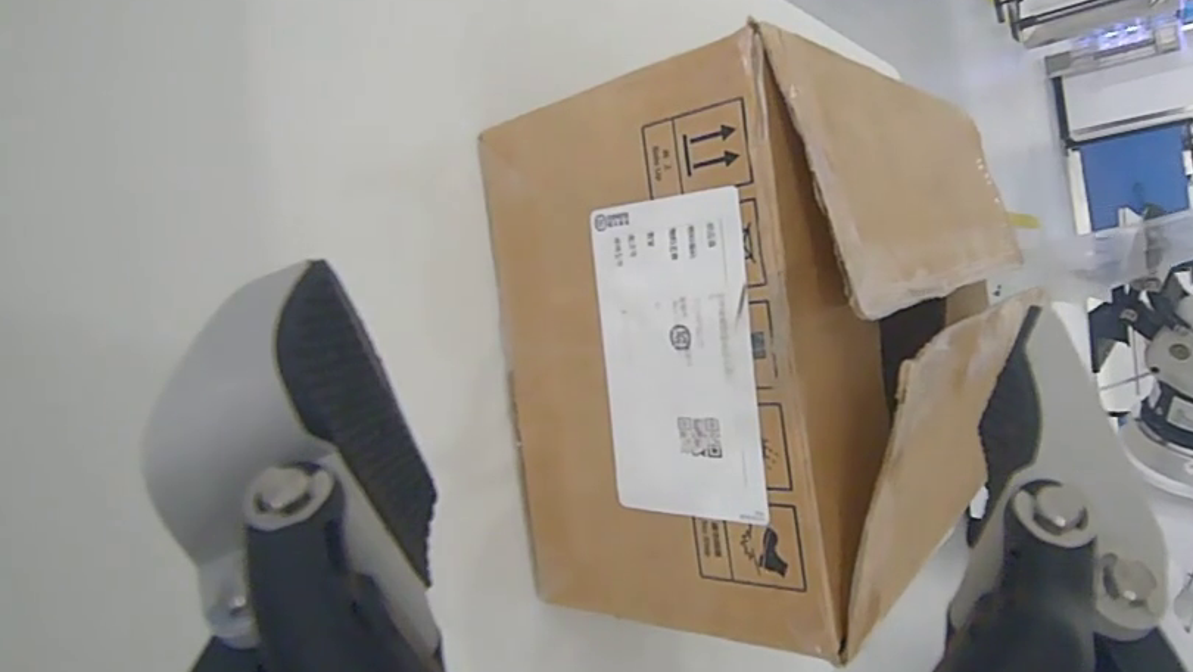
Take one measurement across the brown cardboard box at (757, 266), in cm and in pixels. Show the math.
Physical size ~ 23.5 cm
Opposite edges: (728, 39), (806, 651)
Size in pixels = sqrt((806 - 728)**2 + (651 - 39)**2) = 617 px
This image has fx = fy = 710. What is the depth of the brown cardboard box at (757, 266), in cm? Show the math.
Depth = focal length * physical size / size in pixels = 710 * 23.5 / 617 = 27.0 cm
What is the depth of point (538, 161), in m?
0.335
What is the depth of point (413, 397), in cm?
31.0
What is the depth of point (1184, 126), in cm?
506.0
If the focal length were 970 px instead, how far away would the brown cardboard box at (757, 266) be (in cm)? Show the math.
Depth = focal length * physical size / size in pixels = 970 * 23.5 / 617 = 36.9 cm
